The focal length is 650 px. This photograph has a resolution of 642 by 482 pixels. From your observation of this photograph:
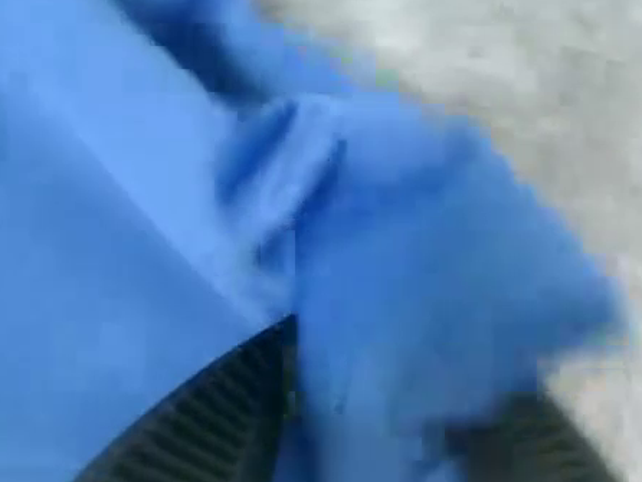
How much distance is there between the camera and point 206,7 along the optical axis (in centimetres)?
12.2

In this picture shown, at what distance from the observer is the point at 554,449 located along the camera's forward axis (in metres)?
0.093

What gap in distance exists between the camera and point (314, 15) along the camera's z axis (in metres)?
0.134

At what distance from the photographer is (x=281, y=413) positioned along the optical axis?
117 mm

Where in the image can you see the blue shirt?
(66, 173)

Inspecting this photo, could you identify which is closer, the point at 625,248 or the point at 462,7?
the point at 462,7

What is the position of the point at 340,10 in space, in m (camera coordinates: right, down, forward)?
(0.004, -0.048, 0.135)

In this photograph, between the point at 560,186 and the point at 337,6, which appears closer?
the point at 337,6

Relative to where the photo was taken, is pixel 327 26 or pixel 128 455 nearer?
pixel 128 455

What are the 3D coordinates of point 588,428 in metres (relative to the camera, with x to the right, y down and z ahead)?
(0.078, 0.055, 0.187)

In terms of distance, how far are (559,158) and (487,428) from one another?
8.5 centimetres

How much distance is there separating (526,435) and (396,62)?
0.273 feet

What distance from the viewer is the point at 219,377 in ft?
0.365

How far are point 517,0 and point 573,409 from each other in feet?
0.377

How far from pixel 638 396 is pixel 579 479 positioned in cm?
12.0

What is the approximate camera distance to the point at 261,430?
10.4cm

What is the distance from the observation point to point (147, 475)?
90mm

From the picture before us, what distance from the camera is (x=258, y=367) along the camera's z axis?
11.6 centimetres
